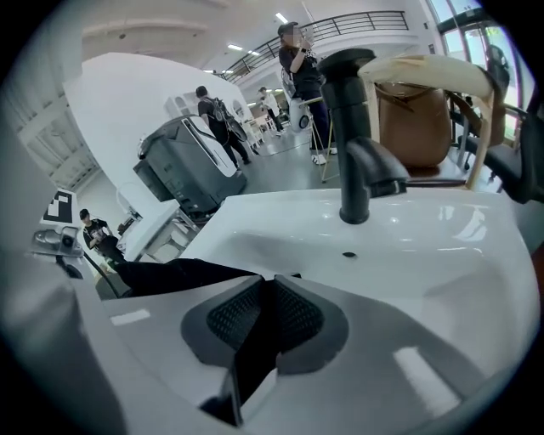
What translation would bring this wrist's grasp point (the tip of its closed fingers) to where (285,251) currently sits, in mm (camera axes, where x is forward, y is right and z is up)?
(113, 37, -14)

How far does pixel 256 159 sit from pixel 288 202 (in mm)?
2456

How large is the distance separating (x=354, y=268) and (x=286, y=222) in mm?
141

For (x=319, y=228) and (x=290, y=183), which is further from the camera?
(x=290, y=183)

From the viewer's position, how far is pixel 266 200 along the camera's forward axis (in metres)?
0.30

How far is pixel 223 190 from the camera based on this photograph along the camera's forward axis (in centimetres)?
133.4

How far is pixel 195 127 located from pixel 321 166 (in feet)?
4.49

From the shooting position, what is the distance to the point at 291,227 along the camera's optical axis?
0.752 ft

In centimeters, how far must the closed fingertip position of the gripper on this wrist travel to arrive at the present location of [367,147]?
13.4

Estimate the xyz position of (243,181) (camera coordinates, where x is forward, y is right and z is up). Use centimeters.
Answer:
(160.0, -31.4, 41.4)

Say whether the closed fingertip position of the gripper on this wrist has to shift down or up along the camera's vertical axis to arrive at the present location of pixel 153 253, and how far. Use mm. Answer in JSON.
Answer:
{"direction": "down", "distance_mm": 212}

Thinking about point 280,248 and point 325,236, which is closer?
point 325,236

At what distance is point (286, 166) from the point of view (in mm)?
1648

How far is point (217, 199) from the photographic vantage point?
1.26 meters

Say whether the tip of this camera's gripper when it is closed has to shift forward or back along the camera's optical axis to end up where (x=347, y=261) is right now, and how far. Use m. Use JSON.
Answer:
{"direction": "forward", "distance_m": 0.062}

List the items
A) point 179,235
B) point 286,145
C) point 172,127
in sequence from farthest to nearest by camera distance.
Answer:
point 286,145 > point 179,235 > point 172,127

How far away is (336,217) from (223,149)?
1532 millimetres

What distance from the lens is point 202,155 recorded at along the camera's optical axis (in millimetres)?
1122

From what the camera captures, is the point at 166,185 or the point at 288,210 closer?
the point at 288,210

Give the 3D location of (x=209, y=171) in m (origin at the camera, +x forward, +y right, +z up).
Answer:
(1.195, -0.588, 0.429)

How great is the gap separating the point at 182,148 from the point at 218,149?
1.410 feet

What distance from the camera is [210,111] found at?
1565 millimetres

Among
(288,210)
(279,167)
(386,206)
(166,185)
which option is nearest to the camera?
(386,206)

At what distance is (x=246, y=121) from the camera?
10.375 ft

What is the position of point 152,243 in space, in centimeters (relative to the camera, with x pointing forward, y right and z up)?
(64.1, -72.9, -18.7)

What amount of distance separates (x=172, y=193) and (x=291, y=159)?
1.61 metres

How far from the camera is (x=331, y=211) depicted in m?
0.21
